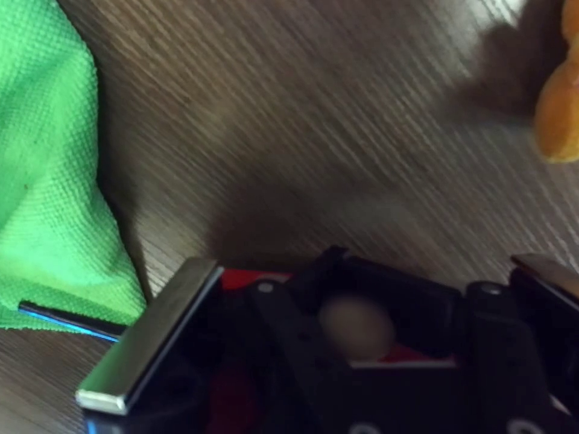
In this image, the depth of the slim black strip near (73, 320) is roughly 193 mm.
A straight line from the slim black strip near (73, 320) to the spot at pixel (468, 396) would be 170 mm long.
The spot at pixel (222, 118) is at a depth of 169 mm.
The spot at pixel (403, 94) sits 166 mm from the camera.
The camera's distance to the spot at pixel (468, 396) comes out to 82 mm.
From where the picture was taken, the spot at pixel (543, 125) is about 142 mm away.
